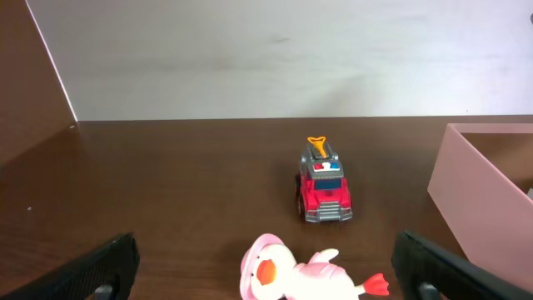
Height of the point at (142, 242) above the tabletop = 0 mm.
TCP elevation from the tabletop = 173 mm.
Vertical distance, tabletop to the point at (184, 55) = 149 mm.
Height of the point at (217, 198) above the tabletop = 0 mm.
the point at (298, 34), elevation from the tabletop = 179 mm.
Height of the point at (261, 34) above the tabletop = 183 mm.
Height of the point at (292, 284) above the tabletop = 36 mm.
